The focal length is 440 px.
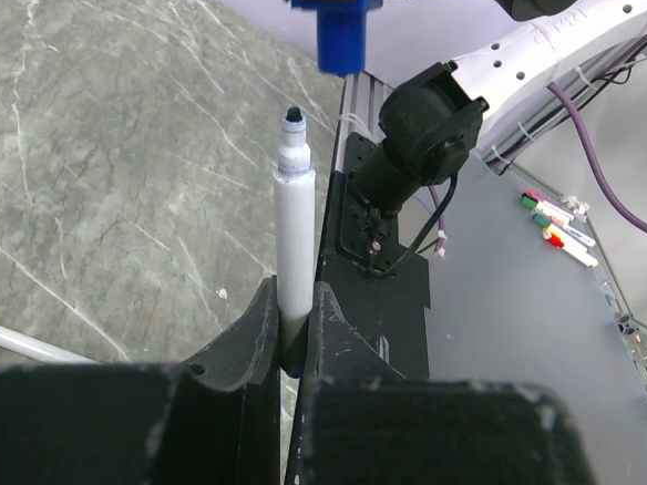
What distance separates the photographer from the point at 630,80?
2.400ft

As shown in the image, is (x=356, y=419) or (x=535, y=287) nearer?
(x=356, y=419)

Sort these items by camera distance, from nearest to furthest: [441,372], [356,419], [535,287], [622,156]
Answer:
1. [356,419]
2. [441,372]
3. [535,287]
4. [622,156]

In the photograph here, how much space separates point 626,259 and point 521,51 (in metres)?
0.870

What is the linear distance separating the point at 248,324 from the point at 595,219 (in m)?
1.038

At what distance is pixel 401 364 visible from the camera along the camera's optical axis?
36.5 centimetres

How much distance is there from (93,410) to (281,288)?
76mm

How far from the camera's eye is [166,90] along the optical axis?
414mm

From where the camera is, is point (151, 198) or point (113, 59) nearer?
point (151, 198)

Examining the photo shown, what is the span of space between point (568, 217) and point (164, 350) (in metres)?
0.738

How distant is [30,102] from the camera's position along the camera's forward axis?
1.061ft

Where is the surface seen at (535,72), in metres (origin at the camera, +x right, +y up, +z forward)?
(0.180, 0.144, 0.365)

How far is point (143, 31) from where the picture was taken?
44.6 cm

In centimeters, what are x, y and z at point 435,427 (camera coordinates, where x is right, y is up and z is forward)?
(0.8, -1.3, 3.1)

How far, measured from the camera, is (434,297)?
44.6cm

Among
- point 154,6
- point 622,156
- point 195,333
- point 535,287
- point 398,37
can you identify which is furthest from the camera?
point 622,156

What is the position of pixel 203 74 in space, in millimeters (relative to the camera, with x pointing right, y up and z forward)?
(-128, 179, 458)

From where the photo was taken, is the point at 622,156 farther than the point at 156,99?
Yes

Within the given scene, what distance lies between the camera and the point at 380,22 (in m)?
0.626

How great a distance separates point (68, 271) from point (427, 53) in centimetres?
58.5

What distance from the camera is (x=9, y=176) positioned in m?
0.282

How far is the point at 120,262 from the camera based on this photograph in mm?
290

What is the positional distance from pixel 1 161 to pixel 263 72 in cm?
31.8
